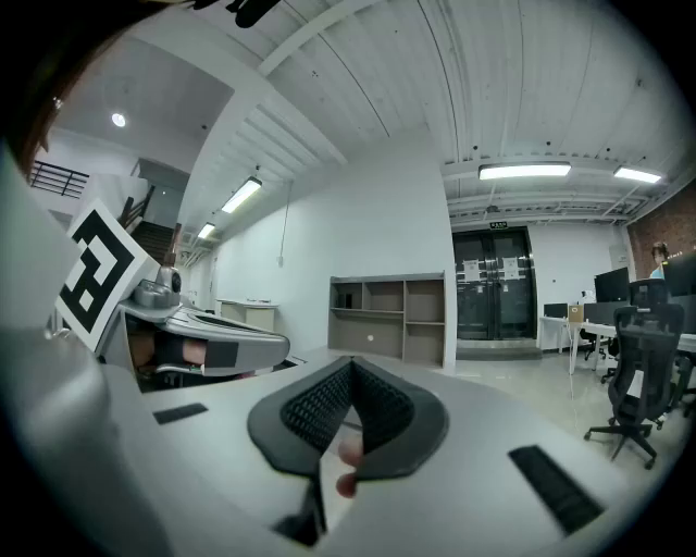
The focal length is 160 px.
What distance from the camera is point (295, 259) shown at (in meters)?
1.844

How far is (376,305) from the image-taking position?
4.037 feet

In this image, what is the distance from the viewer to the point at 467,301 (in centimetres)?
301.2

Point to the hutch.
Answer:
(385, 317)

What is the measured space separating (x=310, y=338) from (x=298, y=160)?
7.191ft

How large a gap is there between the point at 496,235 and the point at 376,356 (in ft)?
12.001

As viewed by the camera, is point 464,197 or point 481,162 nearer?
point 481,162

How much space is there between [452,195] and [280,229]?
2.727m

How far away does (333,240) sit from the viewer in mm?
1571

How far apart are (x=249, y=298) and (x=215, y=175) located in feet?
6.557

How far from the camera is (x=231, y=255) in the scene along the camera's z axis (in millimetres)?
3055

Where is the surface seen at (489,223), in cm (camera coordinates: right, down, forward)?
(249.0, -96.5, 236.5)

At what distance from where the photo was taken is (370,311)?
1114mm

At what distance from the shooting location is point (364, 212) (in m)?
1.432

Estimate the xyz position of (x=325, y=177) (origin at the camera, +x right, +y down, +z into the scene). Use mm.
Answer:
(-314, -1209, 1809)

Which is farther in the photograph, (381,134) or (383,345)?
(381,134)

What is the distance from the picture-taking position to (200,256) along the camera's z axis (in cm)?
433.0

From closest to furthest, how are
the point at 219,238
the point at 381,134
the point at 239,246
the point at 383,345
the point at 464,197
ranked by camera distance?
the point at 383,345, the point at 381,134, the point at 464,197, the point at 239,246, the point at 219,238
